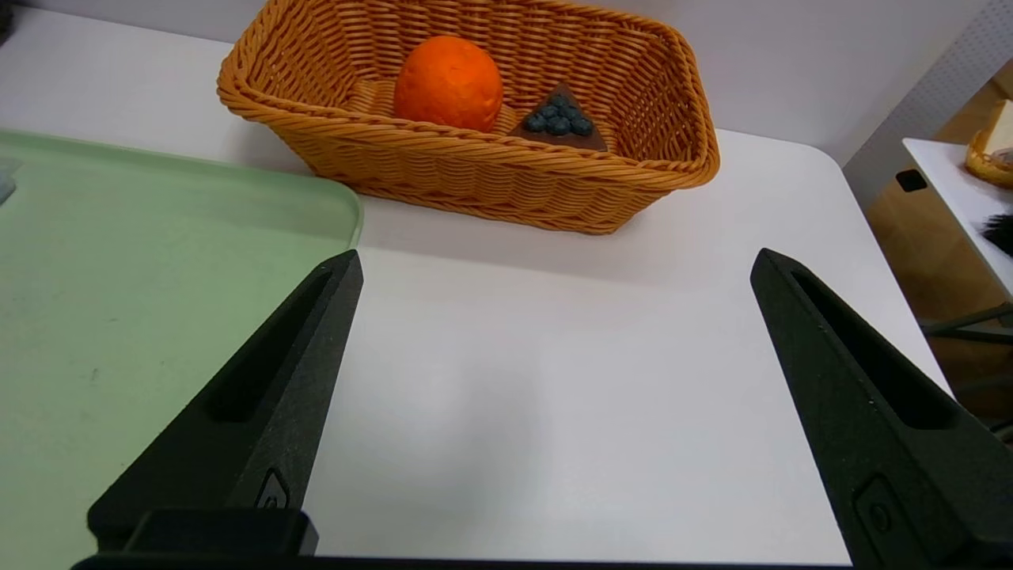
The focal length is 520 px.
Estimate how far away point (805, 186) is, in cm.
46.1
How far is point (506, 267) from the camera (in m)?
0.350
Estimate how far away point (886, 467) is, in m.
0.078
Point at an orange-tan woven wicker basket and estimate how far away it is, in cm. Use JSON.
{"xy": [311, 66], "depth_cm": 37.3}
